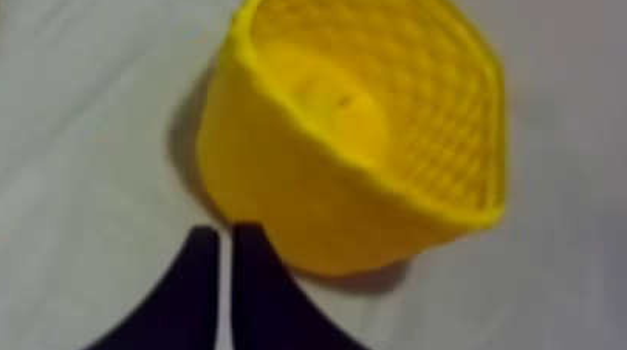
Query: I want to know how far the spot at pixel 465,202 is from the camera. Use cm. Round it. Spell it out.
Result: thirty-five centimetres
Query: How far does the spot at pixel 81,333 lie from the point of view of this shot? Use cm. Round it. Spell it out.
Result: twenty-six centimetres
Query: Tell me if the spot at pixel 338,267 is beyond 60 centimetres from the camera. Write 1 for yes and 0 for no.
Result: 0
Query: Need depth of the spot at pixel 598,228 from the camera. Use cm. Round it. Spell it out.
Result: sixty-one centimetres
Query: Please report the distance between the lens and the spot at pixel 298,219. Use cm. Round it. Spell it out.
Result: thirty-one centimetres
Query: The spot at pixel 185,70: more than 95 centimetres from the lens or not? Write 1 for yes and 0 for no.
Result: 0
